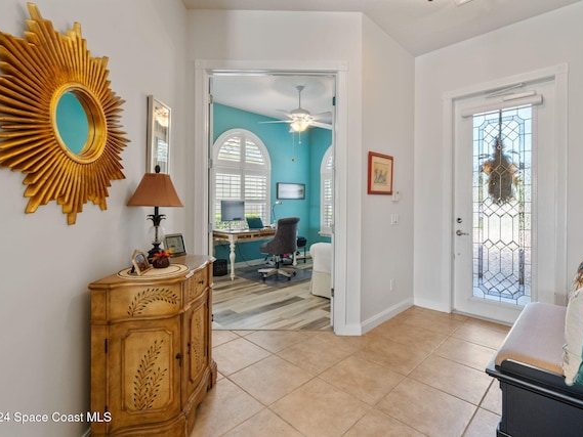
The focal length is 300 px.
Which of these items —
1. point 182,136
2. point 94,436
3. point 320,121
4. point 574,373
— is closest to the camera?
point 574,373

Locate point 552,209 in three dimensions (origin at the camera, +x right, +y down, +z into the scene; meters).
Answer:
(2.49, -0.09, 2.78)

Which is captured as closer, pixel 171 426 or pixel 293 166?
pixel 171 426

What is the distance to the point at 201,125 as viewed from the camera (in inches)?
109

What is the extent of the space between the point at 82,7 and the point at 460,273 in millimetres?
3915

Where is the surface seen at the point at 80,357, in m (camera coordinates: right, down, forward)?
(-1.05, 0.70, 1.53)

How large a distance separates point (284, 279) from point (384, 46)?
361 cm

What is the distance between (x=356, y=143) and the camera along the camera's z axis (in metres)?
2.86

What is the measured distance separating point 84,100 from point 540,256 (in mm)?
3850

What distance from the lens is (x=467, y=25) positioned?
2.99 meters

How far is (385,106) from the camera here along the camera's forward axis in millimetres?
3205

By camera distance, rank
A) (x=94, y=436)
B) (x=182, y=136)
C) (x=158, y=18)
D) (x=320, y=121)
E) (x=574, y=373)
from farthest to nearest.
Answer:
(x=320, y=121), (x=182, y=136), (x=158, y=18), (x=94, y=436), (x=574, y=373)

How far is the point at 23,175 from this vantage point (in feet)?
4.05

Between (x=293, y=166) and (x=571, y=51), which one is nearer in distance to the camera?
(x=571, y=51)

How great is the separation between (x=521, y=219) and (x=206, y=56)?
3.45 meters

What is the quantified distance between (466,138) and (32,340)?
392 cm

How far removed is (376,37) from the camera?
3.05 m

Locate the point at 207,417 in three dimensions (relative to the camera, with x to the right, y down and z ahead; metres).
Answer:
(-0.49, 1.17, 1.78)

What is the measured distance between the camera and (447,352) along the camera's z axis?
8.21 ft

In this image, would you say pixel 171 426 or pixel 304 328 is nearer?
pixel 171 426

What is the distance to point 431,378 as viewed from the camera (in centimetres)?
212

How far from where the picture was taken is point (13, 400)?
120 cm

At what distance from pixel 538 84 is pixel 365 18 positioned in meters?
1.80
